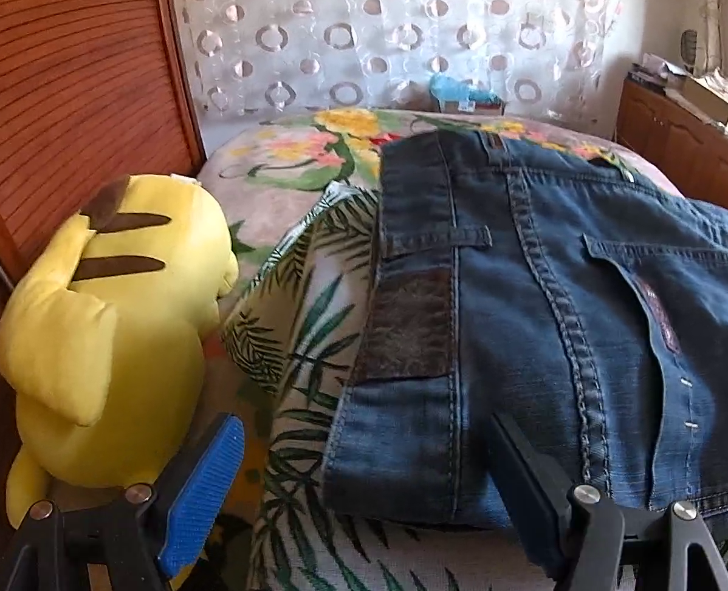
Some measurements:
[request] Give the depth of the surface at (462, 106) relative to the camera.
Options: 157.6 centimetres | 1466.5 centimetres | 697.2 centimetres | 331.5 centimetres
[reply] 157.6 centimetres
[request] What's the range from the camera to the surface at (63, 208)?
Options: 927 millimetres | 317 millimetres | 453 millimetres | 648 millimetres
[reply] 453 millimetres
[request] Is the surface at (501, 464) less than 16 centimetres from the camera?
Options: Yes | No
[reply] Yes
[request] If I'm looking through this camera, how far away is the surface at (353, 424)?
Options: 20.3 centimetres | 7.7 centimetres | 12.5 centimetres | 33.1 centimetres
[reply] 12.5 centimetres
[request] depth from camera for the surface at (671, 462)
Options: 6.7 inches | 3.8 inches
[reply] 3.8 inches
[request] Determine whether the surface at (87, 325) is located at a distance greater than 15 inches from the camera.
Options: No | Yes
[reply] No
